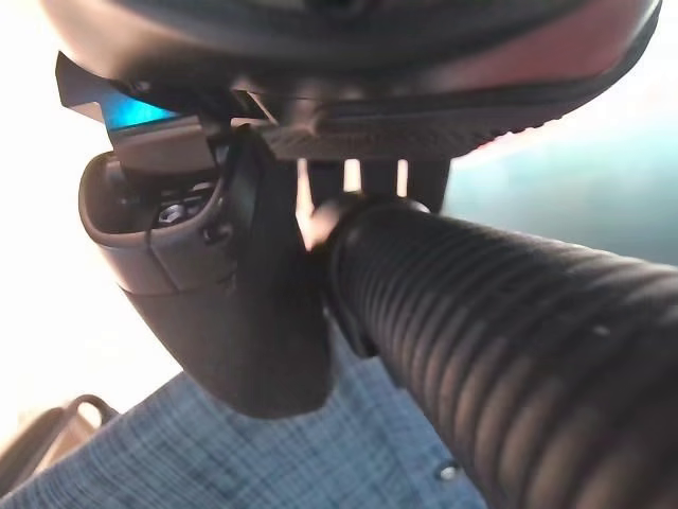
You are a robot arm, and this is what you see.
1. Please report the distance between the lens and point [556, 326]. Give it in mm. Tell me briefly.
Along the camera's viewing axis, point [556, 326] is 45 mm out.
2. Which is nearer to the camera, would you say: point [92, 108] or point [309, 464]? Tell me briefly.
Between point [309, 464] and point [92, 108], the nearer to the camera turns out to be point [92, 108].
3. Is distance camera to point [404, 343] smaller than 200 mm? (yes/no)
Yes.
4. quick q: point [156, 268] under 40 mm from the cam? (yes/no)
No.
